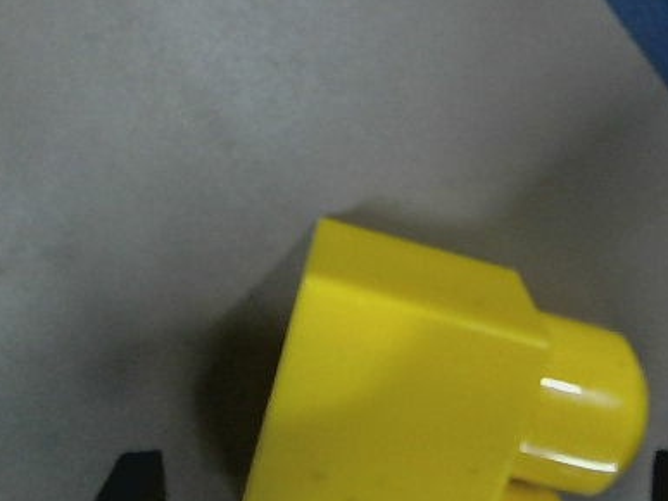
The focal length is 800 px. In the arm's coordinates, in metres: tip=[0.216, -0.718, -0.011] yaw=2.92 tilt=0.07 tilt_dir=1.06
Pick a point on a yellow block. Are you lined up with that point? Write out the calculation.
Yellow block: pixel (415, 431)
Going straight down, the gripper lands at: (413, 463)
Error right in the image ≈ -0.001 m
Error up in the image ≈ 0.027 m
Image right, in the arm's axes = (cos(yaw), sin(yaw)) = (cos(2.92), sin(2.92)) = (-0.976, 0.220)
Image up, in the arm's axes = (-sin(yaw), cos(yaw)) = (-0.220, -0.976)
Move = error right * image right + error up * image up = -0.001 * (-0.976, 0.220) + 0.027 * (-0.220, -0.976) = (-0.005, -0.027) m
Goal = tip + move = (0.216, -0.718) + (-0.005, -0.027) = (0.211, -0.745) m
Length of the move = sqrt((-0.005)^2 + (-0.027)^2) = 0.027 m
Lined up (within 0.02 m)? 0.027 >= 0.02, so no
